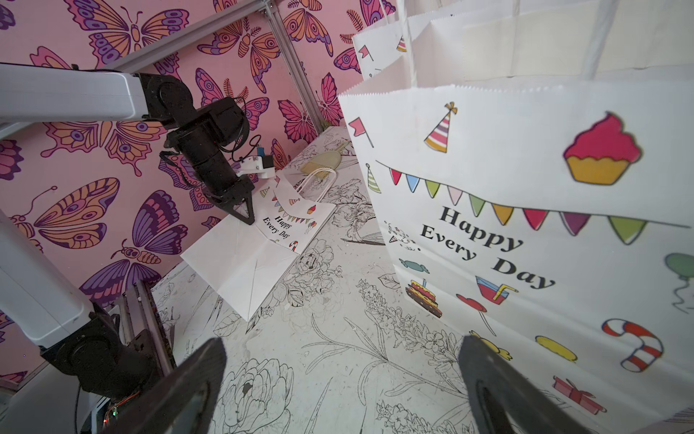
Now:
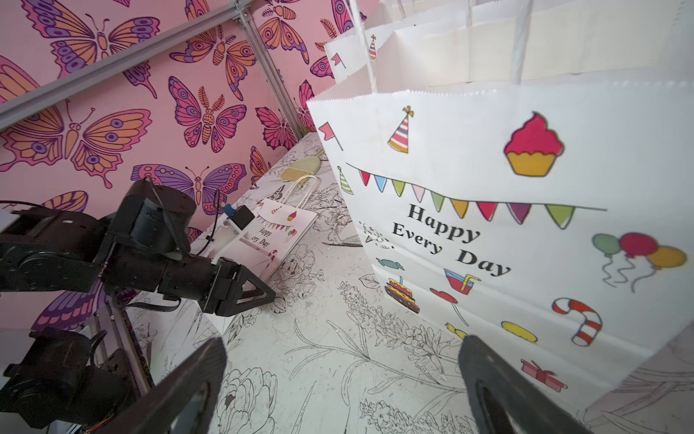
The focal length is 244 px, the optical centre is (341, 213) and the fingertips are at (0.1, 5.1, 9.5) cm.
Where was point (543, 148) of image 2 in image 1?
[614, 153]
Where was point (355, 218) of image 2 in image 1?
[381, 218]
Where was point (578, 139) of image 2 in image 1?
[663, 144]
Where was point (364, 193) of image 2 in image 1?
[392, 192]
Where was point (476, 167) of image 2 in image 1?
[528, 171]
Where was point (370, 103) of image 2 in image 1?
[408, 98]
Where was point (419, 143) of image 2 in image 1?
[460, 142]
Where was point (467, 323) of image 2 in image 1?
[495, 333]
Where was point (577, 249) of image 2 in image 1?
[643, 268]
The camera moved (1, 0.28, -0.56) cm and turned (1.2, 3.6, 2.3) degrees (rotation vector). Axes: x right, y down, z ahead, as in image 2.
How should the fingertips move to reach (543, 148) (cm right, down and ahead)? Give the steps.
In image 1: (614, 153)
Lens distortion: small
Without the rotation = (614, 153) rotated by (-1.2, -3.6, -2.3) degrees = (578, 152)
Shift in x = 578 − 543 = 35 px
Pixels from centre = 578 − 341 = 237 px
Depth = (focal length × move right − pixels from centre × move ahead) ÷ shift = (244 × 1 − 237 × (-0.56)) ÷ 35 = (244 − (-132.72)) ÷ 35 = 376.72 ÷ 35 = 10.8 cm
Right of the camera ≈ 9.0 cm
Down from the camera ≈ -2.7 cm
Offset = (right, down, depth) − fingertips = (9.0, -2.7, 10.8) − (0.1, 5.1, 9.5) = (8.9, -7.8, 1.3) cm
Would the fingertips close on that exact spot? no
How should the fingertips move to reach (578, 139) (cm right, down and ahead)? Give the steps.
In image 1: (663, 144)
Lens distortion: small
Without the rotation = (663, 144) rotated by (-1.2, -3.6, -2.3) degrees = (620, 143)
Shift in x = 620 − 578 = 42 px
Pixels from centre = 620 − 341 = 279 px
Depth = (focal length × move right − pixels from centre × move ahead) ÷ shift = (244 × 1 − 279 × (-0.56)) ÷ 42 = (244 − (-156.24)) ÷ 42 = 400.24 ÷ 42 = 9.5 cm
Right of the camera ≈ 9.3 cm
Down from the camera ≈ -2.7 cm
Offset = (right, down, depth) − fingertips = (9.3, -2.7, 9.5) − (0.1, 5.1, 9.5) = (9.2, -7.8, 0.0) cm
Would the fingertips close on that exact spot? no
